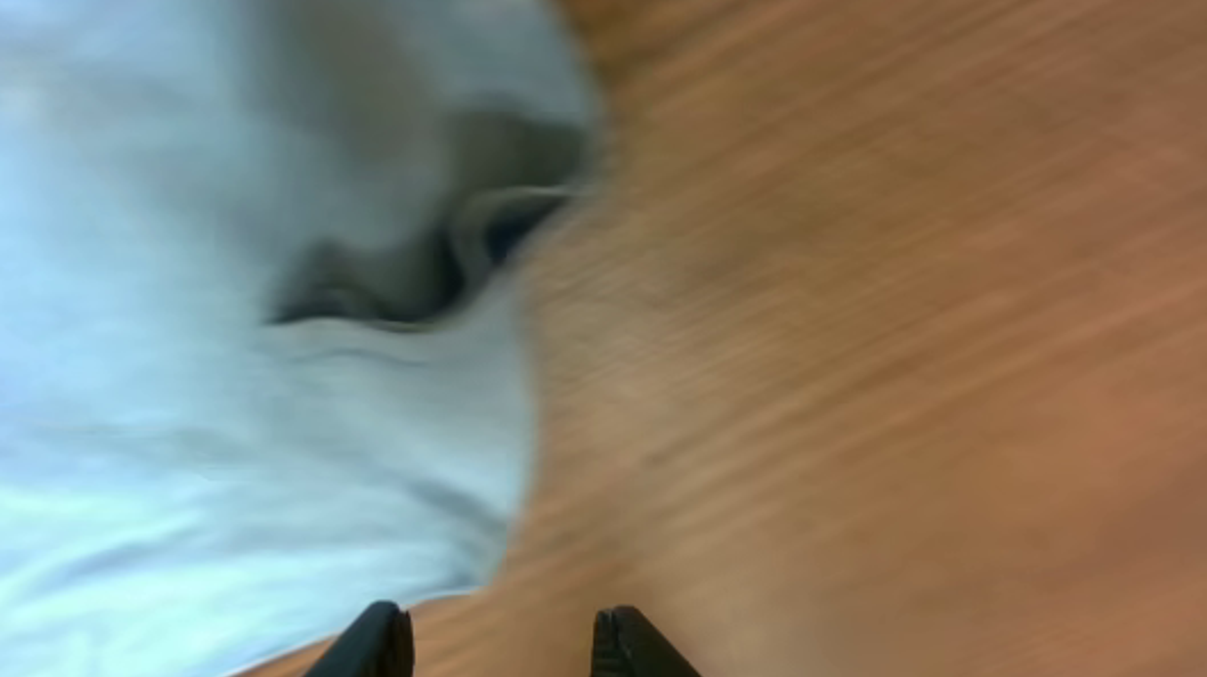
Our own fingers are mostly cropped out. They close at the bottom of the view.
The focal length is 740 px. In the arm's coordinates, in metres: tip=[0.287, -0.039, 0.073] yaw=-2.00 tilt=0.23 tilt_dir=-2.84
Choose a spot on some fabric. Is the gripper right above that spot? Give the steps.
Fabric: at (169, 190)
Spot straight below the gripper: (445, 325)
Error right in the picture ≈ -0.050 m
Error up in the picture ≈ 0.033 m
Picture right, in the arm's axes = (cos(yaw), sin(yaw)) = (cos(-2.00), sin(-2.00)) = (-0.416, -0.909)
Picture up, in the arm's axes = (-sin(yaw), cos(yaw)) = (0.909, -0.416)
Move = error right × picture right + error up × picture up = -0.050 × (-0.416, -0.909) + 0.033 × (0.909, -0.416) = (0.051, 0.032) m
Target = tip + move = (0.287, -0.039) + (0.051, 0.032) = (0.338, -0.007) m
Distance to move = √(0.051² + 0.032²) = 0.060 m
Lined up (within 0.02 m)? 0.060 ≥ 0.02, so no
